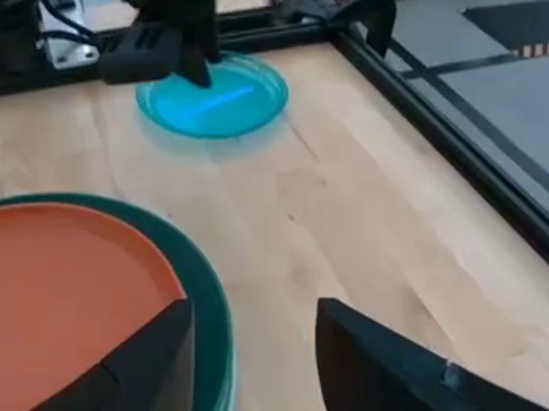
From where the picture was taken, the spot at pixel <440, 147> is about 51.7 centimetres away.
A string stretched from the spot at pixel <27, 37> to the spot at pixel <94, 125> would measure 11.6 centimetres.
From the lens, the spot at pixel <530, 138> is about 227.9 centimetres away.
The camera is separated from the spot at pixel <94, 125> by 49.5 centimetres.
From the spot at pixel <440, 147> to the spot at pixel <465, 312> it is 18.6 centimetres.
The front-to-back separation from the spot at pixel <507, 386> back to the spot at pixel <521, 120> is 200.8 centimetres.
